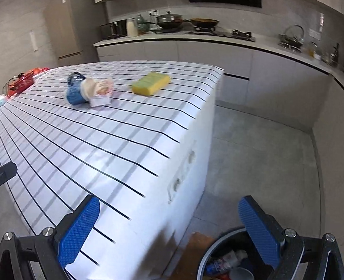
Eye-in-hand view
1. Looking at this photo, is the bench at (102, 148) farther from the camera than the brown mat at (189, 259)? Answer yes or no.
no
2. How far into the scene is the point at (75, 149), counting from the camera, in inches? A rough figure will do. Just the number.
11
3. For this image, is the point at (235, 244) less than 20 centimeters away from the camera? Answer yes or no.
no
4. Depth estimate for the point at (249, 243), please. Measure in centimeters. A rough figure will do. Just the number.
37
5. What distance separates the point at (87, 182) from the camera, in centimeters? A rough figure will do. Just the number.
22
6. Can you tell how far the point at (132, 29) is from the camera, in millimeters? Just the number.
1647
